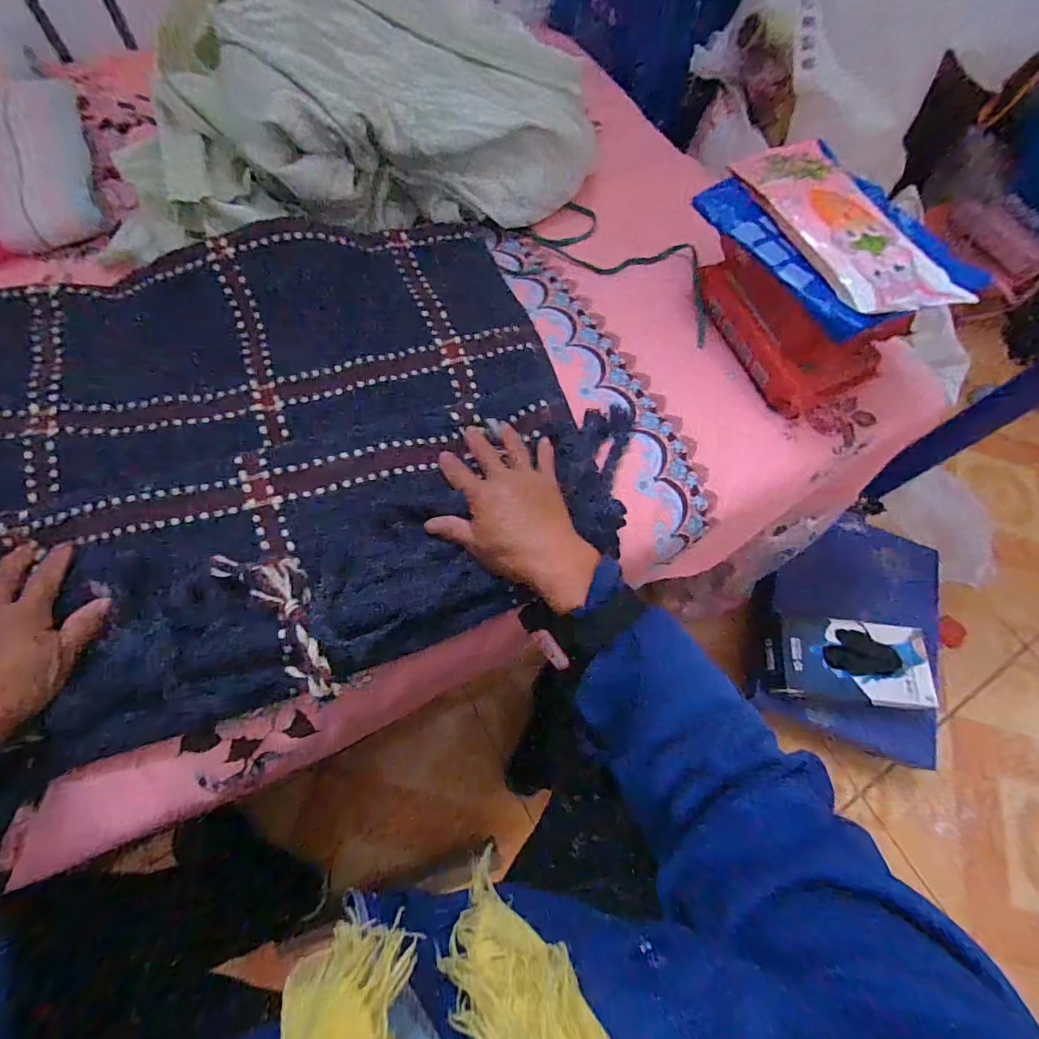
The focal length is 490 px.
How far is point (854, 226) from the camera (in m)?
0.459
